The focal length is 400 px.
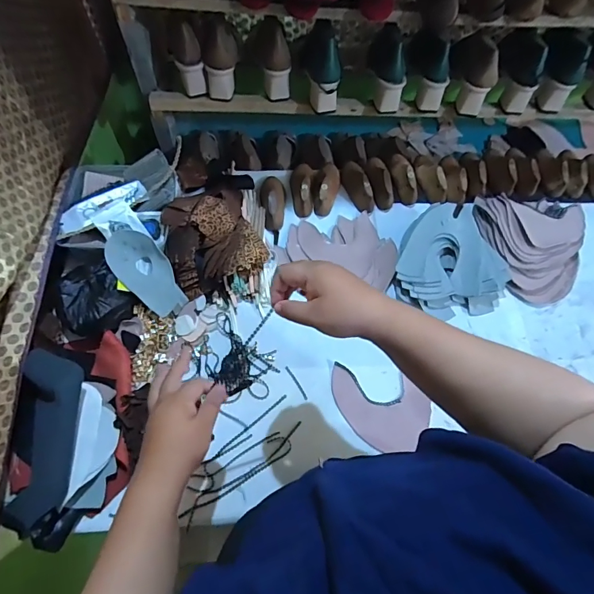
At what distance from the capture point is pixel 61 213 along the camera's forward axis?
0.736m

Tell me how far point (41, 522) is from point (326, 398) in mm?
428

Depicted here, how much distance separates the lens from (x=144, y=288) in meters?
0.694

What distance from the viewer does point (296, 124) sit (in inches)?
45.61

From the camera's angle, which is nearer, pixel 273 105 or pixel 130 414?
pixel 130 414

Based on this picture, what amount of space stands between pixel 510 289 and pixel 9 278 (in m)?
0.872

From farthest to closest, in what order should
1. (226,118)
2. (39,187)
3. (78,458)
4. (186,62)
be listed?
(226,118) → (186,62) → (39,187) → (78,458)

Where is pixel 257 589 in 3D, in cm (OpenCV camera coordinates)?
(-2.5, 18.2, 24.9)

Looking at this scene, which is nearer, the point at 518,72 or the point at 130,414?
the point at 130,414

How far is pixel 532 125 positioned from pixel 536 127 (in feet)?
0.058

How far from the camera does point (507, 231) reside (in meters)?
0.768

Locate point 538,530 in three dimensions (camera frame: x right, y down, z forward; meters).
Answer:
(0.128, 0.123, 0.210)

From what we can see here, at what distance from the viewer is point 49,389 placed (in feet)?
1.892

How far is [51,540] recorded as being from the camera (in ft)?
1.772

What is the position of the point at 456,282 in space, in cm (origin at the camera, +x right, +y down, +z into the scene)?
(30.3, -2.8, 75.5)

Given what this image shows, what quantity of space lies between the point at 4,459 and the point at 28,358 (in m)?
0.145

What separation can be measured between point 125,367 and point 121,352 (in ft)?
0.091

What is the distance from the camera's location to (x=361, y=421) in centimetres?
65.2

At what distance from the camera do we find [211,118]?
1.130 m

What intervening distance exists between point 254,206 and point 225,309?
0.754 ft

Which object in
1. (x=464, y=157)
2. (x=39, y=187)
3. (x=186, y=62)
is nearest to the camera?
(x=39, y=187)

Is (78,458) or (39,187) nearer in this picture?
(78,458)

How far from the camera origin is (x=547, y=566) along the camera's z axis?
0.617 ft
